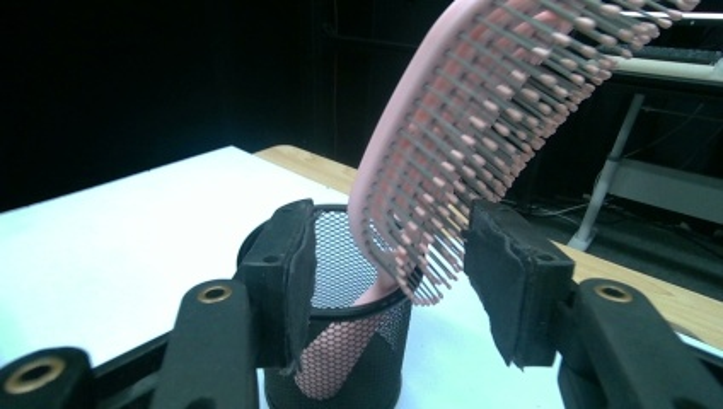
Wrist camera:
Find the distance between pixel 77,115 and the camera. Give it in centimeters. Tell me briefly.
From where the picture was taken, pixel 77,115 is about 94.7 centimeters away.

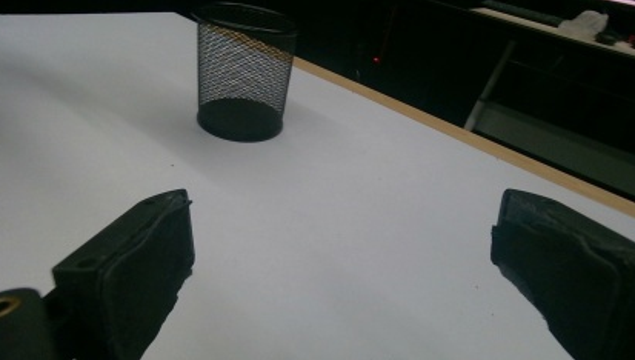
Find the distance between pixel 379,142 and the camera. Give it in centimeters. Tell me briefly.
From where the picture was taken, pixel 379,142 is about 35.7 centimeters away.

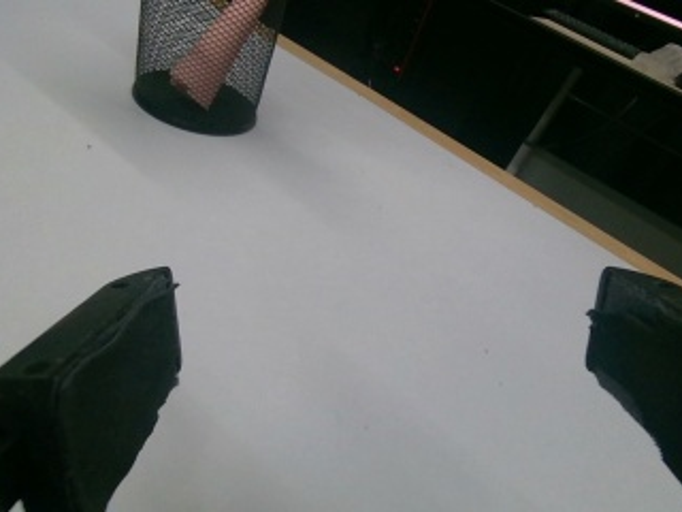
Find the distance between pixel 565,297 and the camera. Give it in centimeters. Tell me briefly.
From where the picture was taken, pixel 565,297 is about 30.4 centimeters away.

